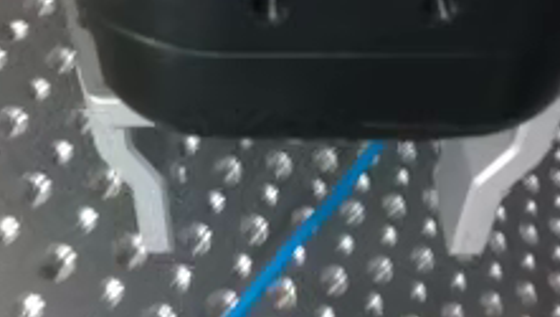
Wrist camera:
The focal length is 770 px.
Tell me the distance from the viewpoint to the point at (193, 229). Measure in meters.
About 0.206 m from the camera.
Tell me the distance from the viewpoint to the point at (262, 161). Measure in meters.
About 0.235 m from the camera.
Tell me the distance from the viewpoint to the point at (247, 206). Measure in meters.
About 0.221 m from the camera.
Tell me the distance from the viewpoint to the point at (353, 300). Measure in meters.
About 0.223 m from the camera.
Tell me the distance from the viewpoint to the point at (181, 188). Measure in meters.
About 0.212 m from the camera.
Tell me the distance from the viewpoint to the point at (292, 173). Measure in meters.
About 0.239 m from the camera.
